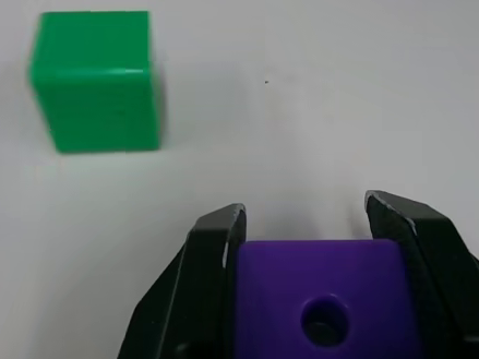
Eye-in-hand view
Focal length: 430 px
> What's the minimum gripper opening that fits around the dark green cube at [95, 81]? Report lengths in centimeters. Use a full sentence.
The span of the dark green cube at [95, 81] from edge to edge is 3.1 cm.
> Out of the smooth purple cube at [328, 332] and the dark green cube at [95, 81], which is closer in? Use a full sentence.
In the depth comparison of the smooth purple cube at [328, 332] and the dark green cube at [95, 81], the closer one is the smooth purple cube.
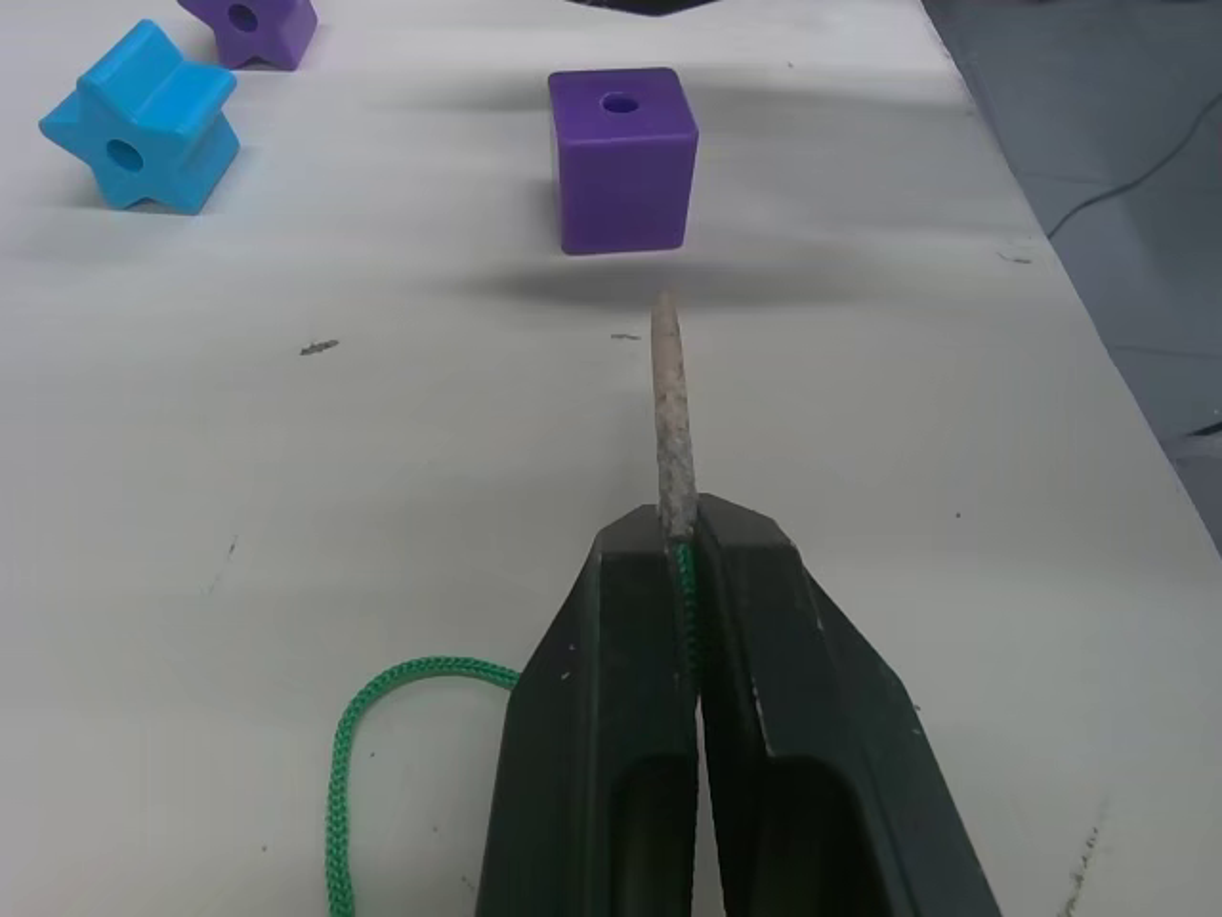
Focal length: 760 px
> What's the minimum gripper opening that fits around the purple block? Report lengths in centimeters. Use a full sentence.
The span of the purple block from edge to edge is 2.9 cm.
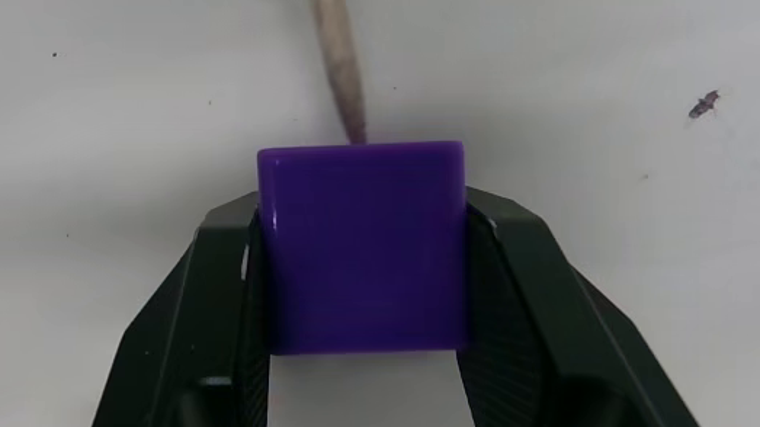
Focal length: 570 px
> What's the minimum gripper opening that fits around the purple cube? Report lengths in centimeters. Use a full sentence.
The span of the purple cube from edge to edge is 2.7 cm.
